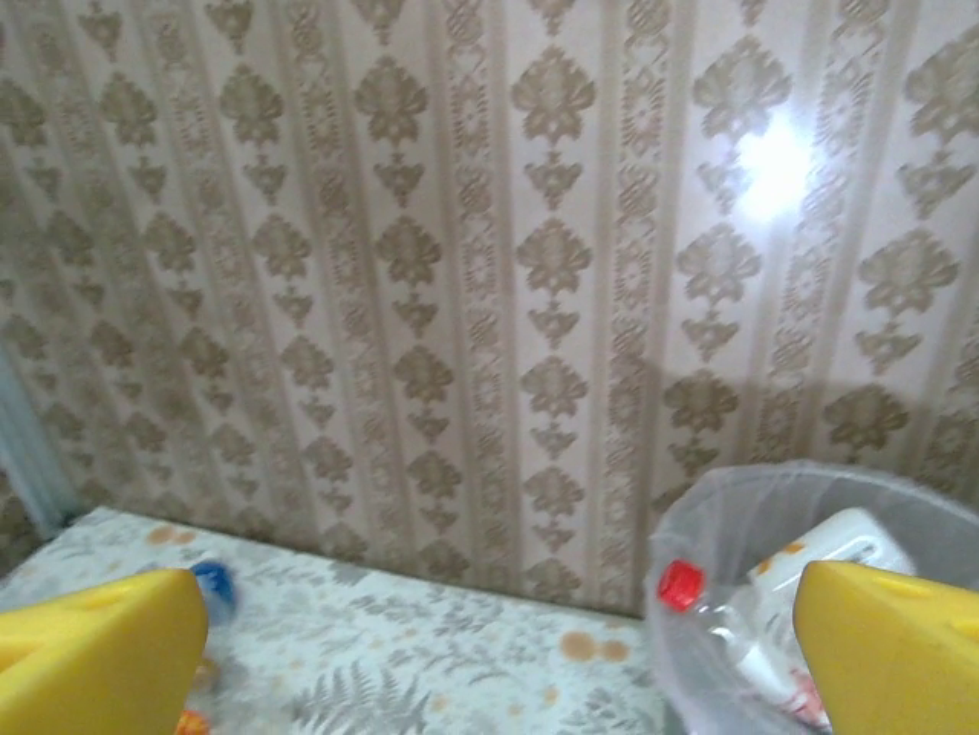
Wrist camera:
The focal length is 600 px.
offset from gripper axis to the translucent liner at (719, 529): 18.1 centimetres to the right, 24.5 centimetres down
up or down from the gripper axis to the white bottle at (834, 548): down
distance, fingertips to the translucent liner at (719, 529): 42.9 centimetres
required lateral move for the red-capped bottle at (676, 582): right
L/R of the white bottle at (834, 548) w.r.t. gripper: right
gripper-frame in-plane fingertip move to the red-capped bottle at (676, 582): 11.2 centimetres to the right, 20.1 centimetres down
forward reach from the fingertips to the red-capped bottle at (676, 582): 20.3 centimetres
